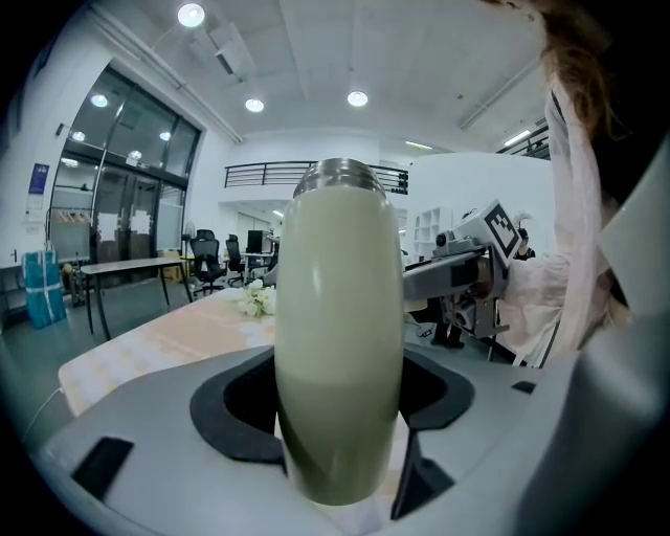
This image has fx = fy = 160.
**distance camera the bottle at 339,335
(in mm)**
Depth: 71mm.

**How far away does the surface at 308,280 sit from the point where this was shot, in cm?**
7.8cm.

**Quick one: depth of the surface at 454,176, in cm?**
About 251.8cm from the camera.

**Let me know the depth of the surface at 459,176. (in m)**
2.420m from the camera.

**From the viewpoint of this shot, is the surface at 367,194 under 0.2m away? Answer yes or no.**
yes

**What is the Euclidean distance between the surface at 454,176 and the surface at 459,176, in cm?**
roughly 11.1cm

